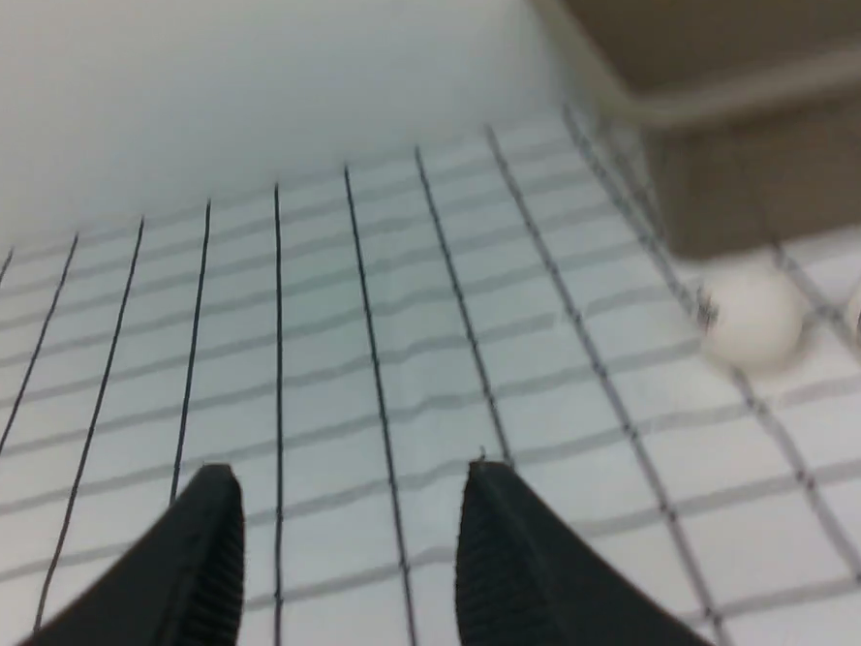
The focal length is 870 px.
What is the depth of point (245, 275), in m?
0.549
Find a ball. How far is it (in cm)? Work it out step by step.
Pixel: (752, 305)
Endpoints: (750, 267), (750, 371)
Apparent size = 371 − 267 = 104 px
Physical size ≈ 4.5 cm
Depth = focal length × physical size ÷ apparent size = 870 × 4.5 ÷ 104 = 37.6 cm
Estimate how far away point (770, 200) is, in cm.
37.7
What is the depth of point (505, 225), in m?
0.526
